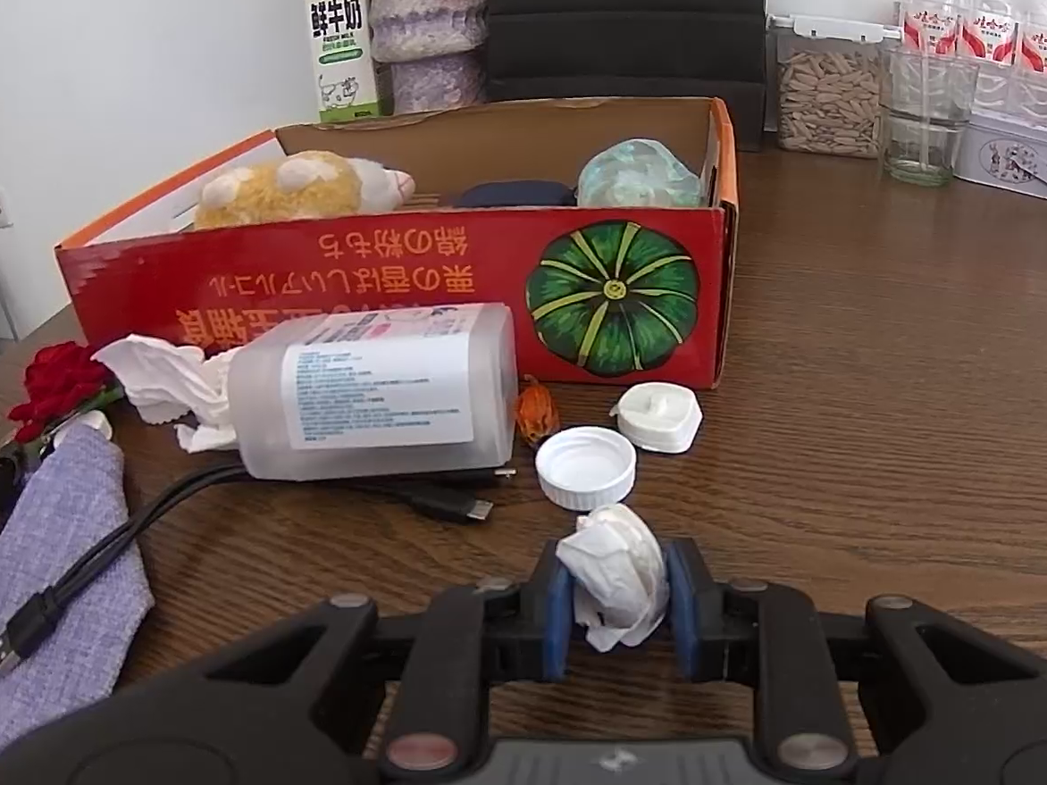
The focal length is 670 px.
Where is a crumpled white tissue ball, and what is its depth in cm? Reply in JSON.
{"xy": [616, 572], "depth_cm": 11.8}
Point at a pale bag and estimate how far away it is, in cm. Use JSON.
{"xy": [636, 175], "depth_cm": 29.3}
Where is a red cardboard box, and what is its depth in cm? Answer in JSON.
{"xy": [405, 291], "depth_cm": 23.1}
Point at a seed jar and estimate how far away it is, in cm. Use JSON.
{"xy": [828, 90], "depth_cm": 51.5}
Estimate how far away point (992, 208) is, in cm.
43.9
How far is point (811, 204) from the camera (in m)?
0.43
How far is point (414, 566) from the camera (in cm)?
17.9
